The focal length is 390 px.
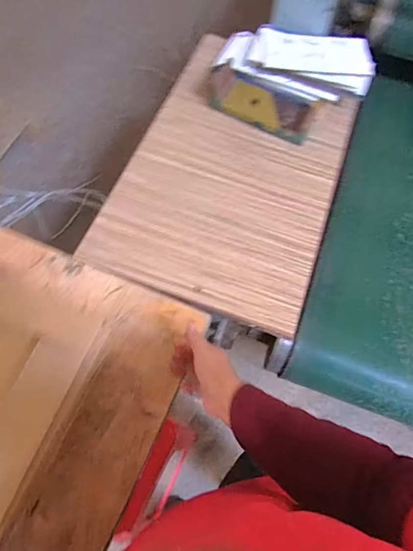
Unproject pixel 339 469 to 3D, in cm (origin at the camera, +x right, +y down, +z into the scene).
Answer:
(12.9, 18.9, 38.1)

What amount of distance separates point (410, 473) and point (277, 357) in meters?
0.378

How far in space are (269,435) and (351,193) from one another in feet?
2.106

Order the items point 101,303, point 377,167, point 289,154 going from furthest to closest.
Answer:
point 377,167 > point 289,154 > point 101,303

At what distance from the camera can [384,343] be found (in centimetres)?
72.7

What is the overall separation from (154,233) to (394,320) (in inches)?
19.16

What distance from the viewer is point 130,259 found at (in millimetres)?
710

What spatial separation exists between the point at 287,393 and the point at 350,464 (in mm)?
1050

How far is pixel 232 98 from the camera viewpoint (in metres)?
0.894

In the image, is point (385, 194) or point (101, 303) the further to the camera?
point (385, 194)

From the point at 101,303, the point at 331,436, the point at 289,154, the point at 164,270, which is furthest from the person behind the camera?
the point at 289,154

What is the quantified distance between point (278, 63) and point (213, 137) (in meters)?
0.219

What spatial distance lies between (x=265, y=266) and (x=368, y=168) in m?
0.429

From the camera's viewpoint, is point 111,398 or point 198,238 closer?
point 111,398

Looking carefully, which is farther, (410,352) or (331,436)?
(410,352)

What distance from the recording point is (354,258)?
809mm

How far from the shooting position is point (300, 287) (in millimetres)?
714

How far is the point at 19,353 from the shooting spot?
40.7 centimetres

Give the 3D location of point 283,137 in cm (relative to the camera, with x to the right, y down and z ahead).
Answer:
(16.8, -30.3, 85.9)

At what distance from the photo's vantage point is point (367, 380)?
0.717m

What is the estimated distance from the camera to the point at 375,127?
38.43 inches

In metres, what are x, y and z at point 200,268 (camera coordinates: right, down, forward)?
(-0.011, -0.012, 0.719)

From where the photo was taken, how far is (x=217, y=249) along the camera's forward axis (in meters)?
0.738
